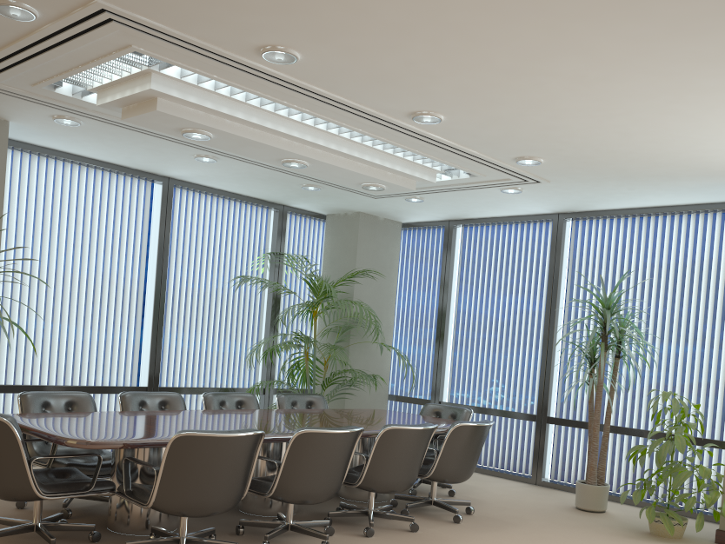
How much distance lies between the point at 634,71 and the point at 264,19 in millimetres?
2017

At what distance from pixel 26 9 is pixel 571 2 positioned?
2734 millimetres

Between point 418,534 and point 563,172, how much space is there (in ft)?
10.9

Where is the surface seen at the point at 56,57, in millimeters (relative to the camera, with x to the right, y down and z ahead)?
(-1882, -1309, 4900)

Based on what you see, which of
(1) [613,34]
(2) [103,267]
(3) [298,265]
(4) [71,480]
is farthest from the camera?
(3) [298,265]

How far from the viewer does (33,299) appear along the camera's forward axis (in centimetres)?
740

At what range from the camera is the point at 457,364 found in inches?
371

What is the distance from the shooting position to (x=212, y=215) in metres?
8.91

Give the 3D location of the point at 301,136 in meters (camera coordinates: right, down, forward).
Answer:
(-0.46, -1.01, 5.94)

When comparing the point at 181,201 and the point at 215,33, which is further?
the point at 181,201

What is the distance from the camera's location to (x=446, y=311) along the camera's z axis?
9.53 metres

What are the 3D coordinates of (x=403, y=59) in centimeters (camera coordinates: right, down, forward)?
(23, -118, 445)

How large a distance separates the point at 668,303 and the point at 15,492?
6201mm

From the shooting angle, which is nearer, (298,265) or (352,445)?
(352,445)

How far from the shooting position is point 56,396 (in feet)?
19.7

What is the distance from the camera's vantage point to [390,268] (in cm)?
998

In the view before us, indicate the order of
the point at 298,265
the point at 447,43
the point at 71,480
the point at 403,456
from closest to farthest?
the point at 447,43, the point at 71,480, the point at 403,456, the point at 298,265

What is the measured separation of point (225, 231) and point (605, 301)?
14.3ft

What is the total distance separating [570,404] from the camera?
8.34 meters

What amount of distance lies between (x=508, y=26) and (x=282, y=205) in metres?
5.88

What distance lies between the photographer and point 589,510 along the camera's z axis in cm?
707

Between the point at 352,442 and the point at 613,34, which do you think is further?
the point at 352,442

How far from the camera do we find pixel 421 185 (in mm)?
7764
